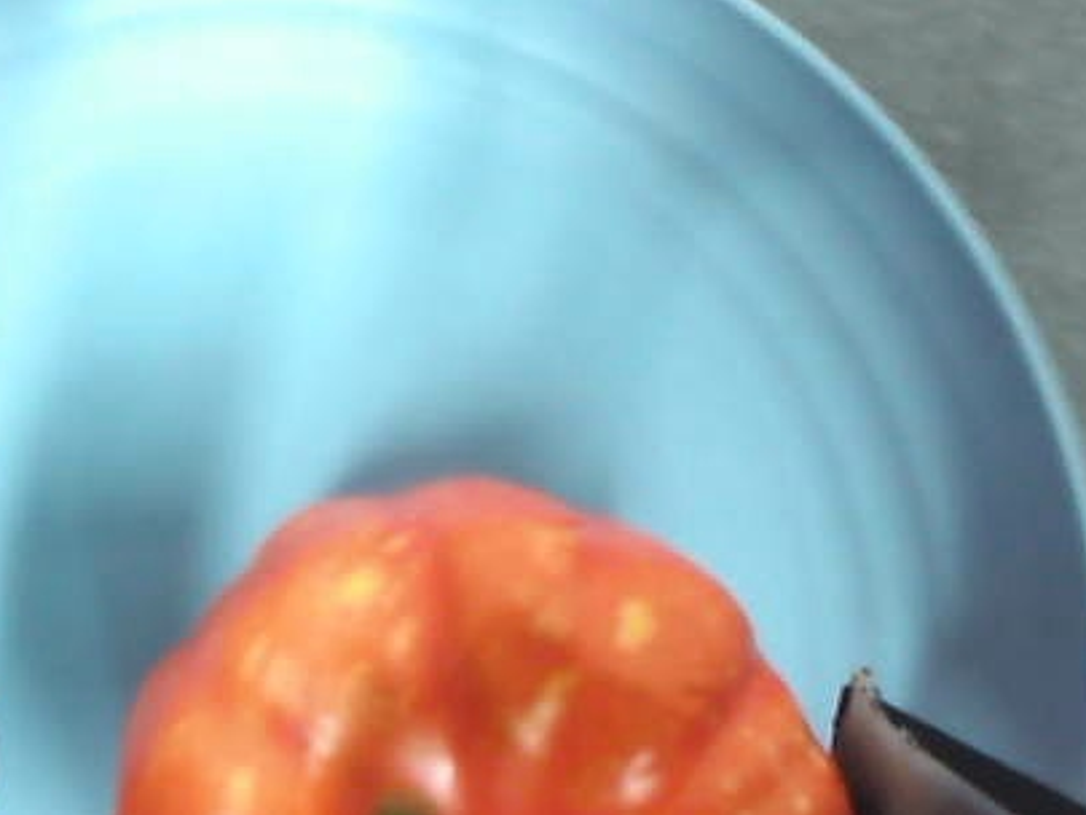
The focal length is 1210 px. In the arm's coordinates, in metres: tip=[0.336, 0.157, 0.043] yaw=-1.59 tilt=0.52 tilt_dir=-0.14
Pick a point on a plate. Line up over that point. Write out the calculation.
Plate: pixel (130, 205)
Going straight down, the gripper lands at: (414, 717)
Offset right in the image: about -0.037 m
Offset up in the image: about 0.066 m
Image right, in the arm's axes = (cos(yaw), sin(yaw)) = (cos(-1.59), sin(-1.59)) = (-0.019, -1.000)
Image up, in the arm's axes = (-sin(yaw), cos(yaw)) = (1.000, -0.019)
Move = offset right * image right + offset up * image up = -0.037 * (-0.019, -1.000) + 0.066 * (1.000, -0.019) = (0.067, 0.036) m
New position = tip + move = (0.336, 0.157) + (0.067, 0.036) = (0.403, 0.193) m
Length of the move = sqrt(0.067^2 + 0.036^2) = 0.076 m
Lined up already (within 0.02 m)? 0.076 >= 0.02, so no
